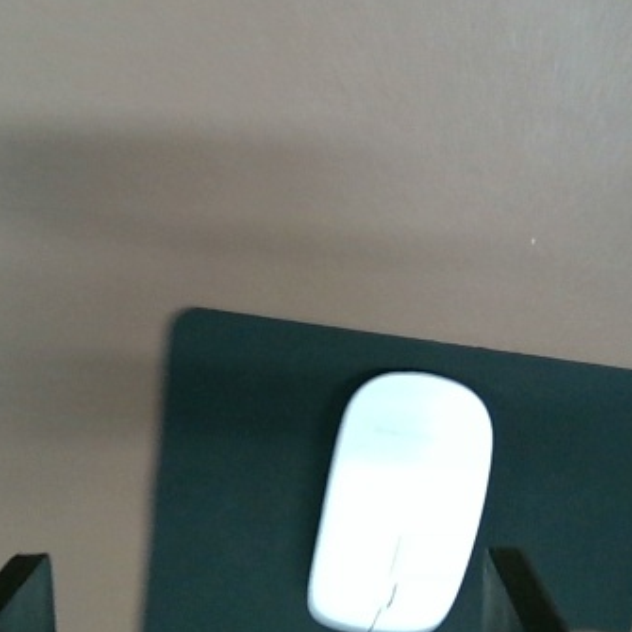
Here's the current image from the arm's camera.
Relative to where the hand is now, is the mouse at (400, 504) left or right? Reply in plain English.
Aligning the TCP with the mouse at (400, 504) requires a shift to the right.

